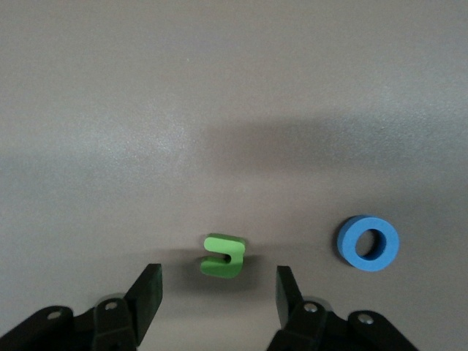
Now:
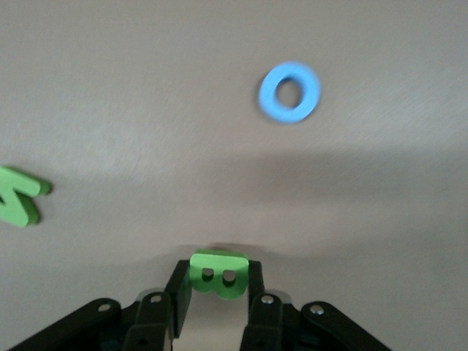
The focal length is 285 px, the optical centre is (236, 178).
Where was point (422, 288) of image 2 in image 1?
out of view
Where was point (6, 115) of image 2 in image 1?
[88, 262]
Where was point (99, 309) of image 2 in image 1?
on the gripper
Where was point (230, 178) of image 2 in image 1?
hidden
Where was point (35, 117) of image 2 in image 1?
[116, 264]
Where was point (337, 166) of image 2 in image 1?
[411, 305]
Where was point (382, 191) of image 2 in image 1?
[456, 328]
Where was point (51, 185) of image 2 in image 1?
hidden
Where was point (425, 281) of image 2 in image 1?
out of view
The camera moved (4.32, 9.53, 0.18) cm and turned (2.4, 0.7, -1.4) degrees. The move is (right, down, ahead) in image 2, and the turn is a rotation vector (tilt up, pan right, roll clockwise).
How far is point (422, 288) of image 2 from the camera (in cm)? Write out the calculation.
Match in image 1: out of view, so can't triangulate
Depth ~ 17.3 cm
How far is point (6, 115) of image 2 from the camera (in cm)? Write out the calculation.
Match in image 1: (88, 262)
Lens distortion: small
Corrected for the turn = (88, 262) rotated by (-2.4, -0.7, 1.4) degrees = (79, 272)
Parallax in y = 272 - 115 = 157 px
Pixels from centre = 272 - 178 = 94 px
Depth = (focal length * move down - pixels from centre * move ahead) / parallax = (285 * 9.53 - 94 * 0.18) / 157 = (2716.05 - 16.92) / 157 = 2699.13 / 157 = 17.2 cm
